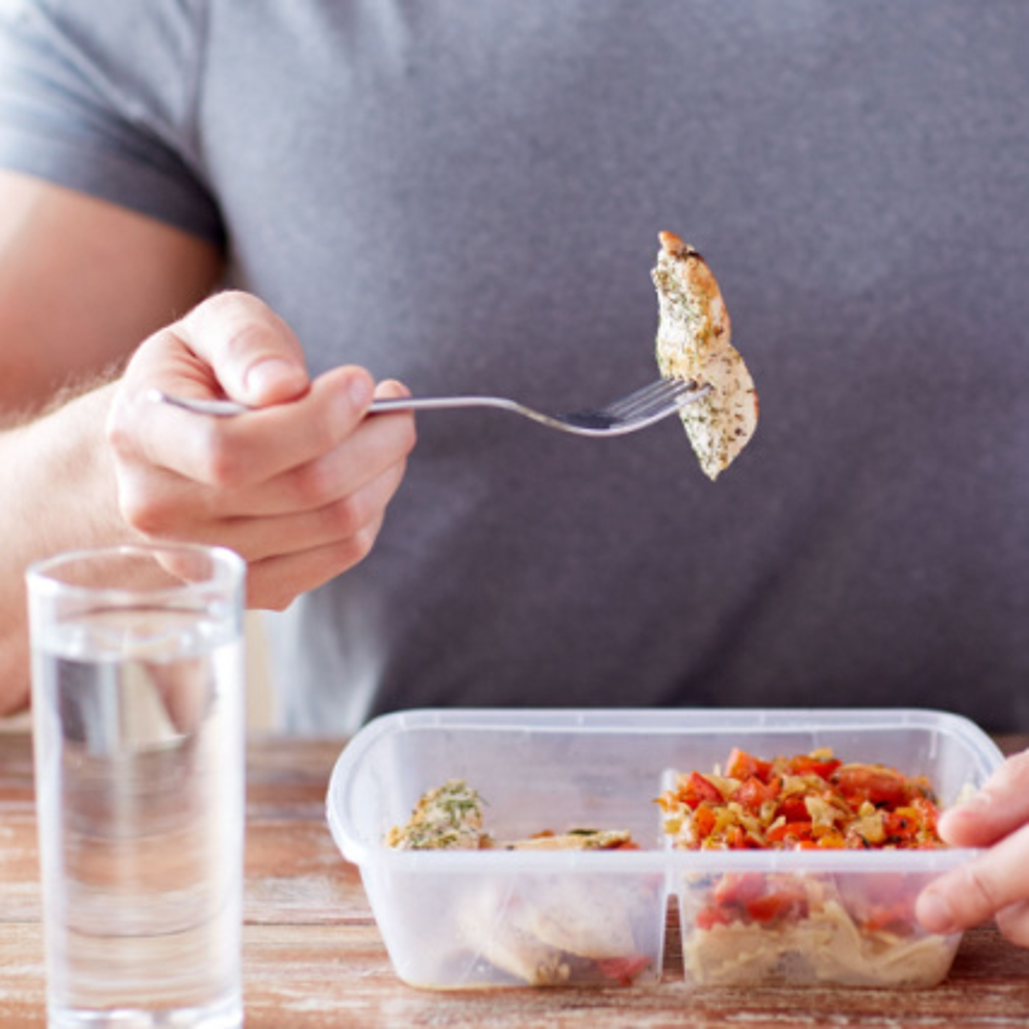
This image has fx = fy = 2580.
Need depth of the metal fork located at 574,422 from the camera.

83.8 centimeters.

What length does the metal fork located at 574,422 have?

18.4 centimeters.

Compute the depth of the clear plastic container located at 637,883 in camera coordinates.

79.7 centimeters.

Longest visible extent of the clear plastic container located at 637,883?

19.5 centimeters.

